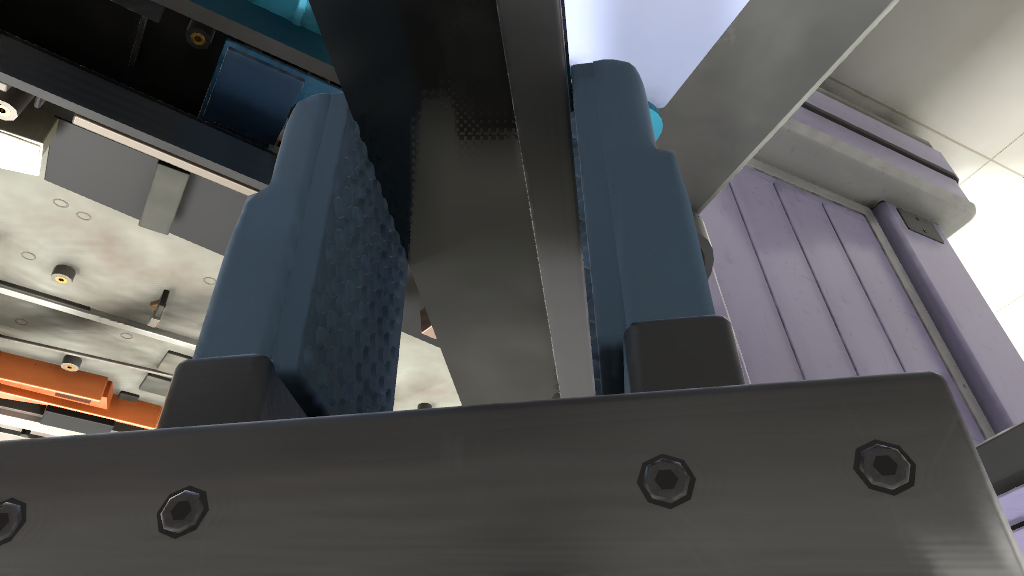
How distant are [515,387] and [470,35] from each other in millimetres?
96

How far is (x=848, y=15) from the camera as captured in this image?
0.655ft

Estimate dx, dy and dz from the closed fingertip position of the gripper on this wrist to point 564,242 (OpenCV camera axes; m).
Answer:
(0.015, 0.013, 0.005)

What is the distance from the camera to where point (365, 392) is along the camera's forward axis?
0.108 meters

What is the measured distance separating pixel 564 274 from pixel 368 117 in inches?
1.91

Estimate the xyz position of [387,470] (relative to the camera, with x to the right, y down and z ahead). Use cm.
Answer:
(-1.1, 1.6, 6.7)

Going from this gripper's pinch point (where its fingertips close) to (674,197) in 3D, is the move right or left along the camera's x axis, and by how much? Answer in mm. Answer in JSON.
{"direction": "right", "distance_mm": 26}

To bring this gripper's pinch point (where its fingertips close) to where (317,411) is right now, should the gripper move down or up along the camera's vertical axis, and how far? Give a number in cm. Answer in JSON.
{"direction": "down", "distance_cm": 3.7}

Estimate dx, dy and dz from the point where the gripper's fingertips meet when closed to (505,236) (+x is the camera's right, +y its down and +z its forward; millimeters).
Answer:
(4, 12, 7)

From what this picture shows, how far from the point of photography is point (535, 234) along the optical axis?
0.133 m

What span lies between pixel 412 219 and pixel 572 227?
0.029m

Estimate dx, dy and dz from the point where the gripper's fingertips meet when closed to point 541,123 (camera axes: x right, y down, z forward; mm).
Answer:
(10, -4, -17)

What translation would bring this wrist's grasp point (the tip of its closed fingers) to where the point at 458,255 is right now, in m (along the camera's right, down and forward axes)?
(-0.005, 0.015, 0.011)

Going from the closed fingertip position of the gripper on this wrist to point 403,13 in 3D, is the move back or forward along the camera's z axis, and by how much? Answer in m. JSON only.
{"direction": "back", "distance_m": 0.029}

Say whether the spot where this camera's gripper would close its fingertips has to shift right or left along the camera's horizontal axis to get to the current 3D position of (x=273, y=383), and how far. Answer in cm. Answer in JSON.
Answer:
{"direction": "left", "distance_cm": 2.2}

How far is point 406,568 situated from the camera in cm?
6.1

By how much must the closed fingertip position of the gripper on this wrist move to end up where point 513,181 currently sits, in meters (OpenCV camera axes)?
(0.006, 0.003, -0.004)

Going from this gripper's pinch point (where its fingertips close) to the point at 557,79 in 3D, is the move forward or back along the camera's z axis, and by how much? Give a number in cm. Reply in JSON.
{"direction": "back", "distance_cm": 2.3}

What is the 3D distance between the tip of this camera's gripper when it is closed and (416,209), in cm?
1.4

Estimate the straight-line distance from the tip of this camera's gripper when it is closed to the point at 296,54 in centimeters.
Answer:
7.8
